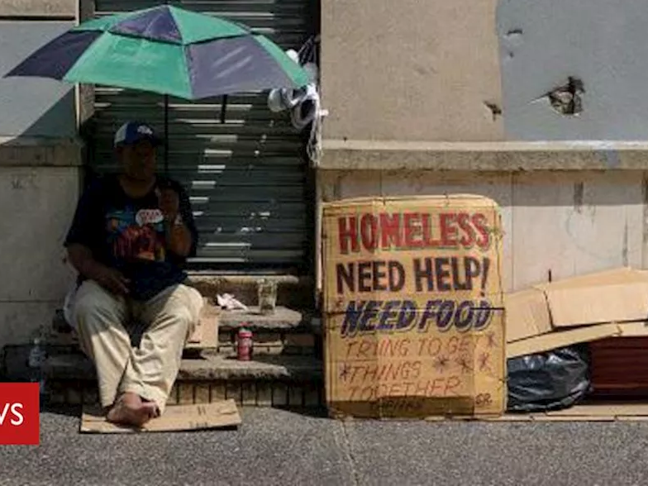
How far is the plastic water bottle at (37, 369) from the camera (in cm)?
650.0
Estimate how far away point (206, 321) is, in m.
6.504
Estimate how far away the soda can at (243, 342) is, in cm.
660.2
